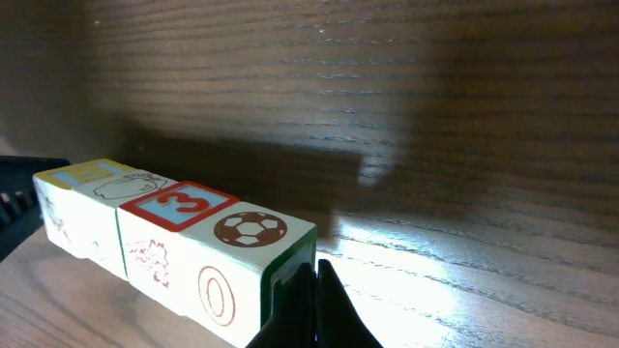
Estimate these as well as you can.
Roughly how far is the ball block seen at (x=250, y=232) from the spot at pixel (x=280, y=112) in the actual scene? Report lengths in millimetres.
46 millimetres
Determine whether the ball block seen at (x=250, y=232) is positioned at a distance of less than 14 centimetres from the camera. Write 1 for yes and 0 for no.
1
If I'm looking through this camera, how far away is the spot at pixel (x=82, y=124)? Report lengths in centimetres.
15.7 centimetres
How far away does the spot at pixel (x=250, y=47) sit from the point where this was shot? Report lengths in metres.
0.113 metres
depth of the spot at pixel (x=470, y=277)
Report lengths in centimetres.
10.3 centimetres
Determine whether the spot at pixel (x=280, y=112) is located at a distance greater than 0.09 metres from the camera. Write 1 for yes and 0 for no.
1
